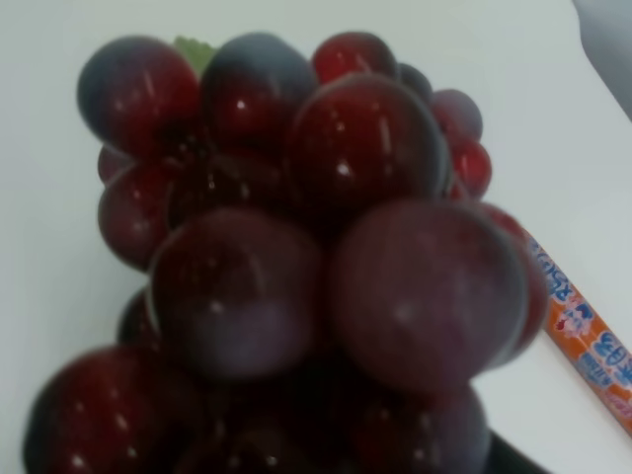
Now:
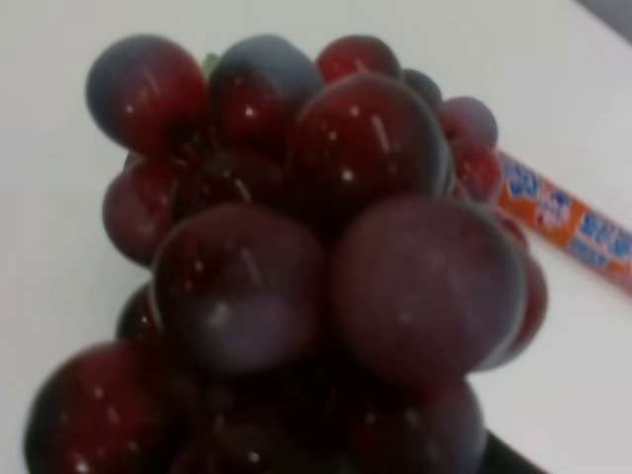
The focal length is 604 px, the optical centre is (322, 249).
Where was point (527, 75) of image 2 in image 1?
[575, 189]
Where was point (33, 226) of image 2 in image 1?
[78, 180]
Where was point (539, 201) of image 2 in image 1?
[565, 309]
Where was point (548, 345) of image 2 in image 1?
[536, 445]
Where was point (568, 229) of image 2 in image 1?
[584, 343]
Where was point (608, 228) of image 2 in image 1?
[620, 353]
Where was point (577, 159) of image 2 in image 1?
[600, 279]
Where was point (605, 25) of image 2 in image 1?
out of view
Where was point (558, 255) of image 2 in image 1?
[564, 363]
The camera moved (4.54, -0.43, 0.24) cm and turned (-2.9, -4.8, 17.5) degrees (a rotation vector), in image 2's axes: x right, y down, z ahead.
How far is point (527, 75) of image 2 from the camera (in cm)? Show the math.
Same point in image 1: (575, 189)
Lens distortion: small
Without the rotation = (575, 189) rotated by (2.9, 4.8, -17.5) degrees = (602, 70)
Disparity in x = 602 − 527 = 75 px
Pixels from centre = 602 − 322 = 280 px
Depth = (focal length × move right − pixels from centre × move ahead) / disparity = (604 × 4.54 − 280 × 0.24) / 75 = (2742.16 − 67.2) / 75 = 2674.96 / 75 = 35.7 cm
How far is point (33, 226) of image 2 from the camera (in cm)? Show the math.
Same point in image 1: (78, 180)
Lens distortion: small
Without the rotation = (78, 180) rotated by (2.9, 4.8, -17.5) degrees = (120, 219)
Disparity in x = 120 − 33 = 87 px
Pixels from centre = 120 − 322 = -202 px
Depth = (focal length × move right − pixels from centre × move ahead) / disparity = (604 × 4.54 − (-202) × 0.24) / 87 = (2742.16 − (-48.48)) / 87 = 2790.64 / 87 = 32.1 cm
